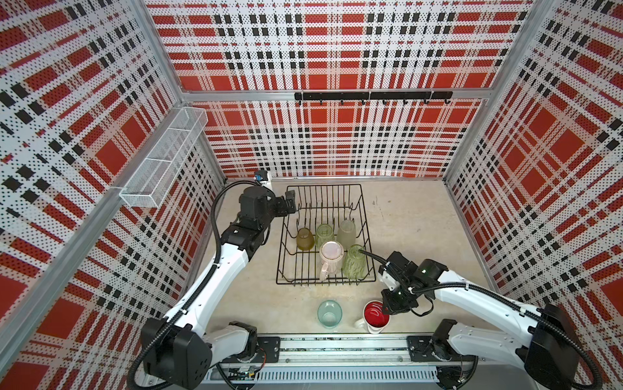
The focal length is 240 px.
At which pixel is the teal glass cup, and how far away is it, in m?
(329, 312), 0.816 m
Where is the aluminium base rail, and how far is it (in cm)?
(353, 362), 73.6 cm
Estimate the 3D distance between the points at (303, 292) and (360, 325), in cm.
22.9
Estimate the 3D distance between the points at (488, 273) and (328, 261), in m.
0.668
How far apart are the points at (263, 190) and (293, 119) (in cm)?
53.9
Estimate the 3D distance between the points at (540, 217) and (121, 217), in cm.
123.6
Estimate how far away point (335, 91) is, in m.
0.911
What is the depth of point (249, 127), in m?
1.046
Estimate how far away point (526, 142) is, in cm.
78.7
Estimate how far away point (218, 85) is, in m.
0.901
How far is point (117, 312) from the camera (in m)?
0.643
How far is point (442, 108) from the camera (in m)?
0.987
